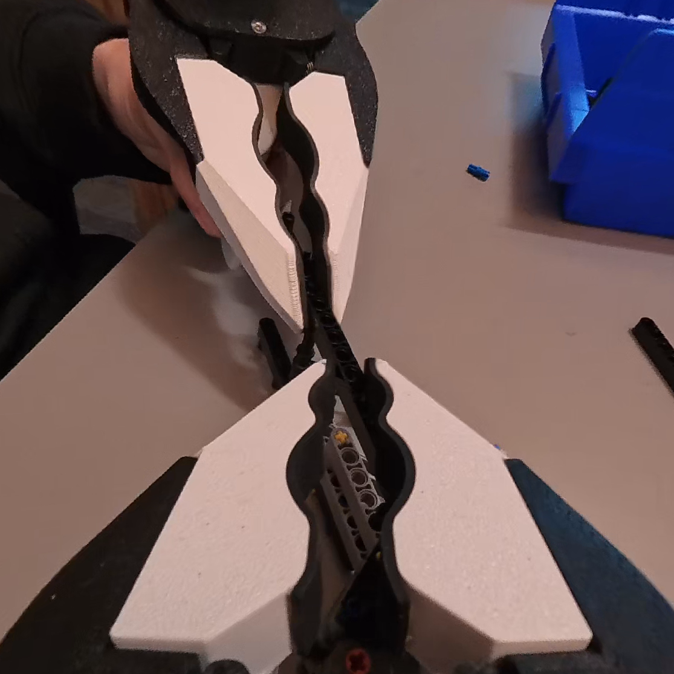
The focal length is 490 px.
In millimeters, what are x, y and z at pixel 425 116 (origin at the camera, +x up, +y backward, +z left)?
(161, -398, -68)

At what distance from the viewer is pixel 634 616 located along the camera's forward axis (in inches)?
2.37

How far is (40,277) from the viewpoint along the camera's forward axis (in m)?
0.319

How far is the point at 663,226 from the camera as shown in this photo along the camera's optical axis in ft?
0.982

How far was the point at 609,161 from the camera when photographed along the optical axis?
27.7cm

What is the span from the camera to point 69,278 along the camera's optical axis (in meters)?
0.335

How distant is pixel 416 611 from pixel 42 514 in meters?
0.172

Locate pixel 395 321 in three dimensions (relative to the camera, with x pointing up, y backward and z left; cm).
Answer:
(0.5, -25.3, -3.1)

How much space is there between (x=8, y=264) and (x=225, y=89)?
0.617ft

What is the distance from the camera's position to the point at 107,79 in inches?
10.73

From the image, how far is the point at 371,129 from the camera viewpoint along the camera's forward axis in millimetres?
205

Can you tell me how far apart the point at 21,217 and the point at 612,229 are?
0.360 metres

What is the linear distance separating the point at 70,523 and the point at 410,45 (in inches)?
18.99

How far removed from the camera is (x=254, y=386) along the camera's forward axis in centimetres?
22.3

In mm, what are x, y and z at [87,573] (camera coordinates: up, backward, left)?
(-35, -68, 37)

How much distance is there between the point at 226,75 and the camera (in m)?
0.192
